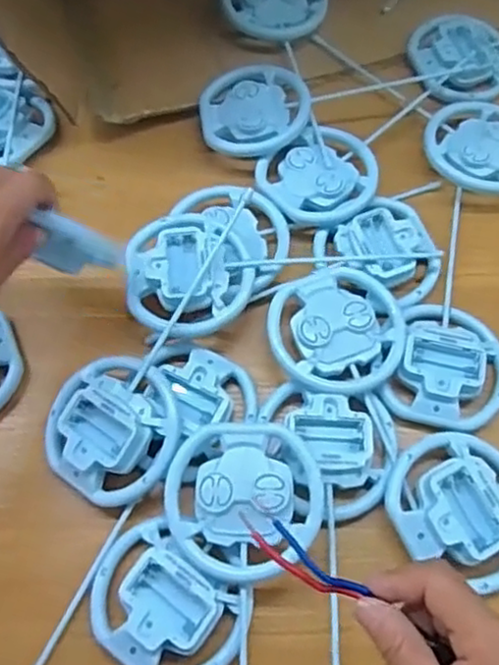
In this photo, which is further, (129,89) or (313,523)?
(129,89)

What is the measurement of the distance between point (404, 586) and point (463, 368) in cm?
21.4

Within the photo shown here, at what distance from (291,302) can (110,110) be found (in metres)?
0.246

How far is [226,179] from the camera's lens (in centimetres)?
59.5

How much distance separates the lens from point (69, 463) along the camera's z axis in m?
0.479

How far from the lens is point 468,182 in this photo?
0.563 meters

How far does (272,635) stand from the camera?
455 millimetres

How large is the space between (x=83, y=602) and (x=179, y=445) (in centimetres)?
11.8

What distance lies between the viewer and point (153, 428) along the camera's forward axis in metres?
0.476

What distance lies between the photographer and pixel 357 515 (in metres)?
0.477

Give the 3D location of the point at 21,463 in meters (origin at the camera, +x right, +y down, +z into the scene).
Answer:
(-0.175, 0.099, 0.525)

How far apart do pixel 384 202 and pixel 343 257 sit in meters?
0.061

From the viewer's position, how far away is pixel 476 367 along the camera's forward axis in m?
0.497

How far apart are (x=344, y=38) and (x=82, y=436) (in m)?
0.452

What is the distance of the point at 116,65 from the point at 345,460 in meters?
0.415

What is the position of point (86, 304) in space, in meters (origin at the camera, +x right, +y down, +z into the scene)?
(-0.135, -0.024, 0.556)

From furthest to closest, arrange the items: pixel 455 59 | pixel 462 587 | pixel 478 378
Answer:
pixel 455 59 → pixel 478 378 → pixel 462 587

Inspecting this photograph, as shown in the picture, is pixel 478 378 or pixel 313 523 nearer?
pixel 313 523

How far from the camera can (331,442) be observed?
1.591 feet

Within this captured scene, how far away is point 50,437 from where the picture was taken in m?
0.496

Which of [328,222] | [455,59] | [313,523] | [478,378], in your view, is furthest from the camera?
[455,59]

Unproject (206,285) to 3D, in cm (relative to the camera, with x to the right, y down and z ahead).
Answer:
(-3.2, -3.6, 50.3)
